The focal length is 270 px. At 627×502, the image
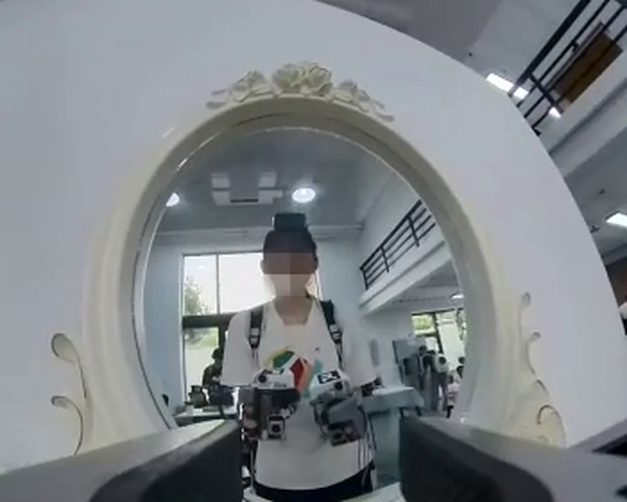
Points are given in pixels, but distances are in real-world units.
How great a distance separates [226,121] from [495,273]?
0.456 m

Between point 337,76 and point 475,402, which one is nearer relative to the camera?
point 475,402

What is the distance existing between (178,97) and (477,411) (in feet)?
2.098

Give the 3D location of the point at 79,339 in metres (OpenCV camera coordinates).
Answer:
(-0.234, 0.082, 0.211)

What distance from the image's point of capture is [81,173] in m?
0.309

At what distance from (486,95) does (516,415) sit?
0.954 m

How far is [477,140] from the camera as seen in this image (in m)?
0.536

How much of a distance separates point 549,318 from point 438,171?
306mm

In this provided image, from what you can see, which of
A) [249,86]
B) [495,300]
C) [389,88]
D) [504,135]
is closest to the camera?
[495,300]

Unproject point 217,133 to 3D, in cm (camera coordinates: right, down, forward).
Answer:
(-14.3, -17.8, 38.5)

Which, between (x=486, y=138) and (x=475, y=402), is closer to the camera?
(x=475, y=402)

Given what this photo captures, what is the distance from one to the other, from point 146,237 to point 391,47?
824 mm

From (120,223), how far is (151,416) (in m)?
0.210

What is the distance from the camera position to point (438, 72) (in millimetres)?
702

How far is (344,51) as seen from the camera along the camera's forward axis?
0.600 m

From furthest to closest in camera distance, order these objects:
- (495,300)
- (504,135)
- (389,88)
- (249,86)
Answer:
(504,135) > (389,88) > (249,86) > (495,300)

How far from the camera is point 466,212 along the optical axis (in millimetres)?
386

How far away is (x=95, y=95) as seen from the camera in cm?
38.7

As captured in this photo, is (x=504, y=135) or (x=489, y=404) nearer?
(x=489, y=404)

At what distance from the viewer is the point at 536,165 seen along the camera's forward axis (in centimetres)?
63.1

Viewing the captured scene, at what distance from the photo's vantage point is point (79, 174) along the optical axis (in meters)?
0.307

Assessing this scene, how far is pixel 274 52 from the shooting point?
525mm

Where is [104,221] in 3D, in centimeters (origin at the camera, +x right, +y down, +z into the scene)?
(-24.1, -4.0, 27.1)
